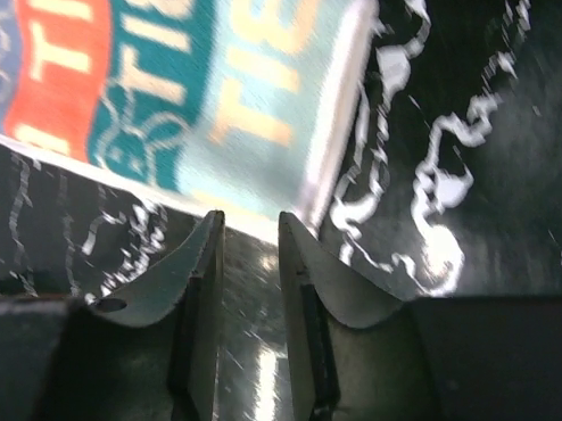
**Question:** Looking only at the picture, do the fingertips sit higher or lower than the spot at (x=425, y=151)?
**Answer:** In the picture, the fingertips appear lower than the spot at (x=425, y=151).

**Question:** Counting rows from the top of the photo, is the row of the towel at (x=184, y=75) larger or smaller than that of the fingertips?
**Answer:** The row number is smaller for the towel at (x=184, y=75).

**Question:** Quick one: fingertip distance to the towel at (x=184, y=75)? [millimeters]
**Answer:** That's about 104 mm.

